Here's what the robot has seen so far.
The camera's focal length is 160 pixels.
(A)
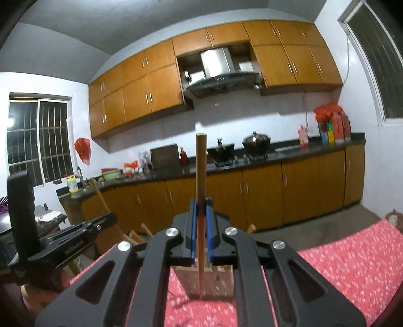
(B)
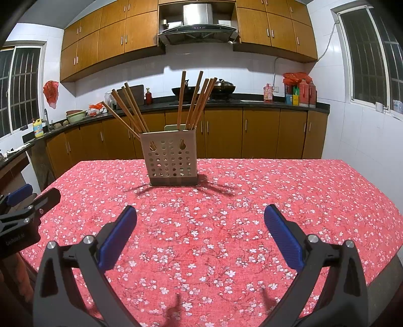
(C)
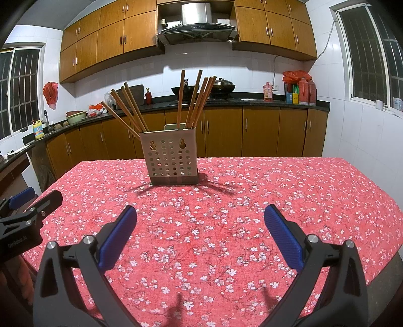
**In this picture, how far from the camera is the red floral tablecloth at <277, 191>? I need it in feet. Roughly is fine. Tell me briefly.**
About 1 ft from the camera.

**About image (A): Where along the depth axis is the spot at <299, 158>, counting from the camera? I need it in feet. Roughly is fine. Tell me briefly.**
Looks like 4 ft.

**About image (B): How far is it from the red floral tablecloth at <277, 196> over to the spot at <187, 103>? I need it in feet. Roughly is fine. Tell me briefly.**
Just about 4 ft.

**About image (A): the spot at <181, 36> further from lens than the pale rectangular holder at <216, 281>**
Yep.

